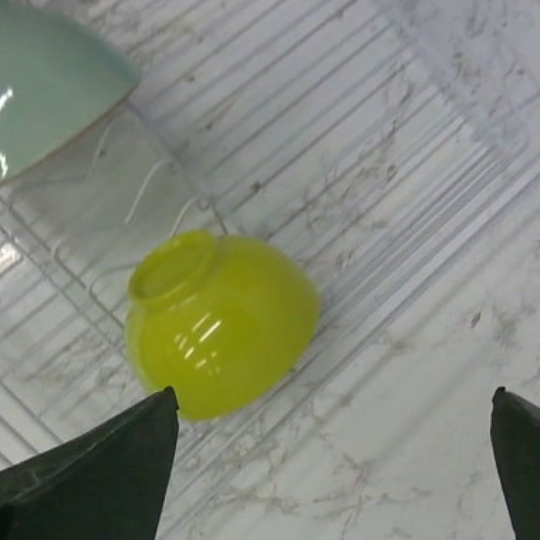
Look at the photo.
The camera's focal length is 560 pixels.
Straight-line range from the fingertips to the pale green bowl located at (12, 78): 8 inches.
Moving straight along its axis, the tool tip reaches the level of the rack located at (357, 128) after 12 inches.
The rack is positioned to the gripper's right.
